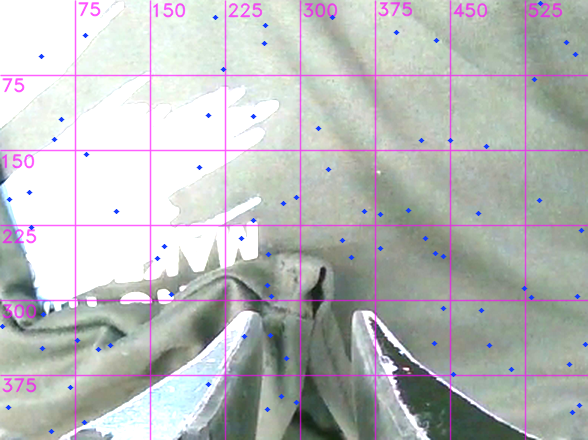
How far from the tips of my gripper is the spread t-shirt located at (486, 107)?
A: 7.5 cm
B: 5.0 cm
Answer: A
